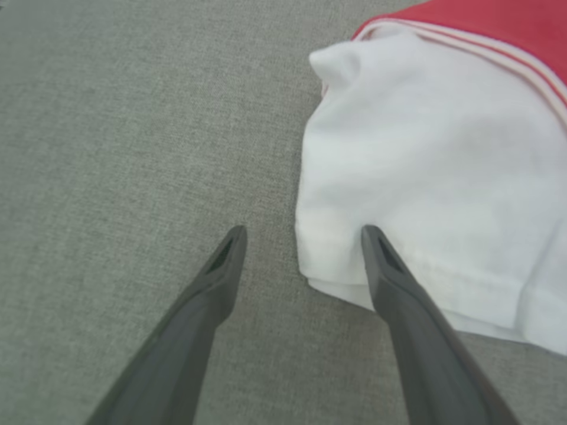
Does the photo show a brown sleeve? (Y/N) N.
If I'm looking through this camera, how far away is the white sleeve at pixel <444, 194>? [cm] 9.5 centimeters, roughly.
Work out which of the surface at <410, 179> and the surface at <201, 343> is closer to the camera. The surface at <201, 343> is nearer.
